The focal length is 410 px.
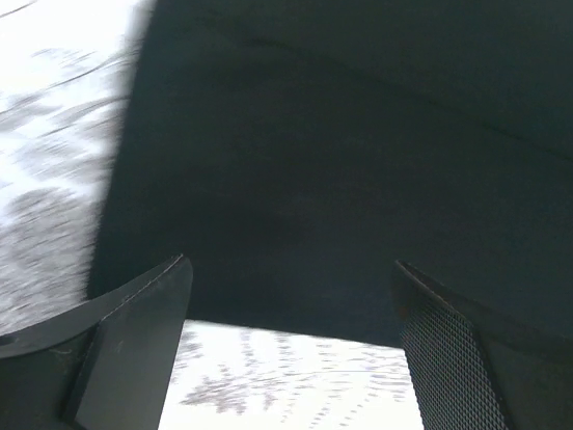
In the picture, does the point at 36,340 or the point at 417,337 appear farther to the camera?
the point at 417,337

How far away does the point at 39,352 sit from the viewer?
64 mm

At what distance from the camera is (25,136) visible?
0.530 feet

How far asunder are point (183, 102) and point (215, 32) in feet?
0.103

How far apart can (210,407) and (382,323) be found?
0.105 m

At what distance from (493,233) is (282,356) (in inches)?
5.49

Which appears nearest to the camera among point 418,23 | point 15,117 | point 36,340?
point 36,340

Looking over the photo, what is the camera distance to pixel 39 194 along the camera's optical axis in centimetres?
16.8

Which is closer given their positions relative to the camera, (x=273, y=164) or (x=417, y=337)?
(x=417, y=337)

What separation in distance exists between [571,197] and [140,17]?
254 mm

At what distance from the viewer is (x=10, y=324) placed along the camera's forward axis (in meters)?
0.178

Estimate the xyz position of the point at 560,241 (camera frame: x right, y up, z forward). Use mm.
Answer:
(171, -16, 249)

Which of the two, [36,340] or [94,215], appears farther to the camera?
[94,215]

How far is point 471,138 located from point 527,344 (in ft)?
0.549

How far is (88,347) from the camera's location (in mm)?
79

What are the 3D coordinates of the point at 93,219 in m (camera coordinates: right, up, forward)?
(-0.083, -0.002, 0.176)

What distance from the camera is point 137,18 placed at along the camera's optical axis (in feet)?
0.530

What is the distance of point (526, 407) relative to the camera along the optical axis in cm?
6.3

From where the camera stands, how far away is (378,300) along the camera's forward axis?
0.740ft

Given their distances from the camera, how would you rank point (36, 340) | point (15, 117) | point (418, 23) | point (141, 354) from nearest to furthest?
point (36, 340) → point (141, 354) → point (15, 117) → point (418, 23)

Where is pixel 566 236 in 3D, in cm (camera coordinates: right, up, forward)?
(17.5, -1.3, 25.0)

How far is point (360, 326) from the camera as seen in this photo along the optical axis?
22.7cm

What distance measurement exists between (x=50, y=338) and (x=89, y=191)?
113mm
